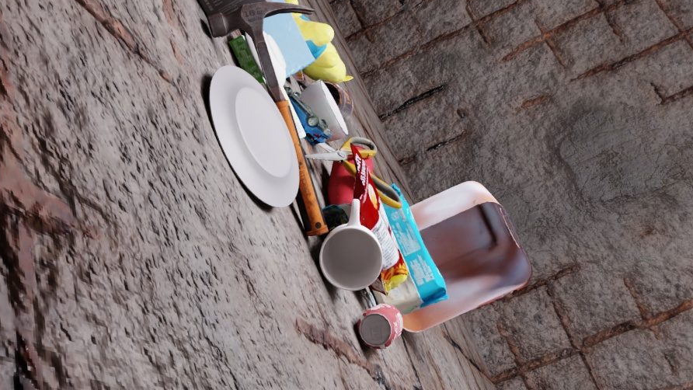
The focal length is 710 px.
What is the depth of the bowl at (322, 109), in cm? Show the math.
Opposite edges: (309, 84), (346, 138)
Physical size ≈ 11.7 cm
Size in pixels = sqrt((346 - 309)^2 + (138 - 84)^2) = 65 px
Distance from the camera = focal length * physical size / size in pixels = 710 * 11.7 / 65 = 127.8 cm
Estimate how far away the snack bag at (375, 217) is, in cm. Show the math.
Opposite edges: (353, 142), (386, 292)
Physical size ≈ 23.0 cm
Size in pixels = sqrt((386 - 353)^2 + (292 - 142)^2) = 154 px
Distance from the camera = focal length * physical size / size in pixels = 710 * 23.0 / 154 = 106.0 cm
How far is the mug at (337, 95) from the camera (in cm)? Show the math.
Opposite edges: (317, 80), (349, 117)
Physical size ≈ 10.3 cm
Size in pixels = sqrt((349 - 317)^2 + (117 - 80)^2) = 49 px
Distance from the camera = focal length * physical size / size in pixels = 710 * 10.3 / 49 = 149.2 cm
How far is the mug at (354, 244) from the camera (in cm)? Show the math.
Opposite edges: (353, 198), (353, 291)
Physical size ≈ 12.3 cm
Size in pixels = 291 - 198 = 93 px
Distance from the camera = focal length * physical size / size in pixels = 710 * 12.3 / 93 = 93.9 cm
